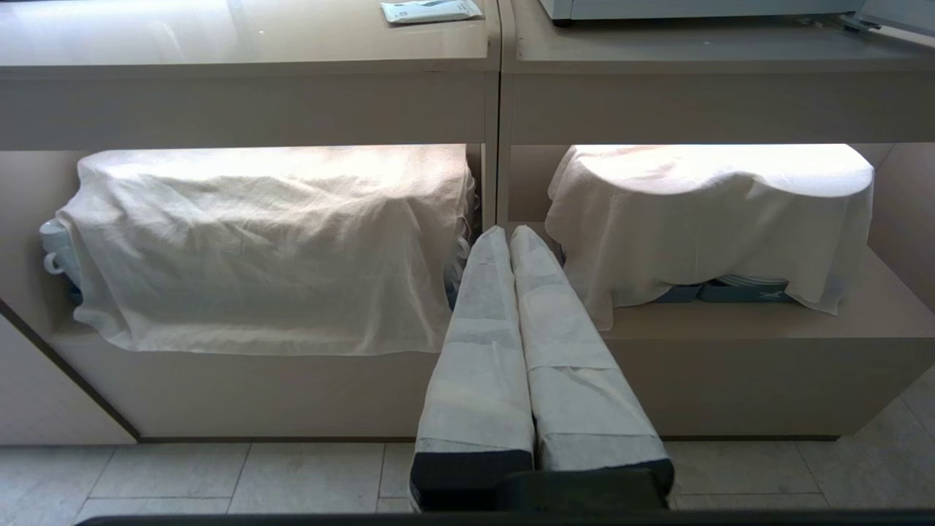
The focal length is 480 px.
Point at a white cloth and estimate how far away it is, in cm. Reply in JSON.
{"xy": [673, 214], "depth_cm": 79.1}
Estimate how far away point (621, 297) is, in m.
0.889
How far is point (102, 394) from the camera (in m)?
0.991
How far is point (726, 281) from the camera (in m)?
0.894
